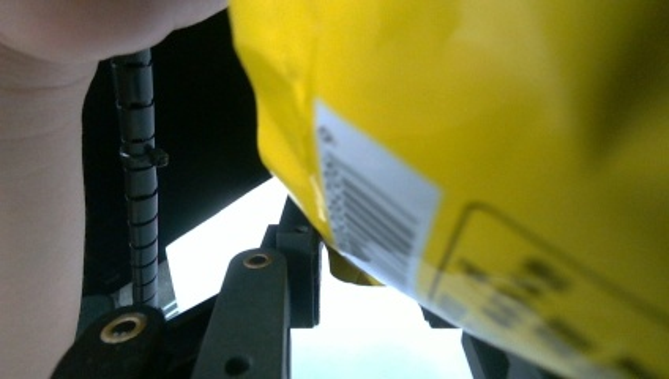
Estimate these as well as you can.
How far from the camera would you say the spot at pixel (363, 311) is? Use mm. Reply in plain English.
The distance from the camera to the spot at pixel (363, 311) comes out to 236 millimetres.
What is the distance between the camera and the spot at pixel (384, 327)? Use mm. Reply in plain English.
From the viewpoint of this photo, the spot at pixel (384, 327) is 224 millimetres away.
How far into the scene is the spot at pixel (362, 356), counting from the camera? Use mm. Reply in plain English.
From where the picture was taken, the spot at pixel (362, 356) is about 216 millimetres away.
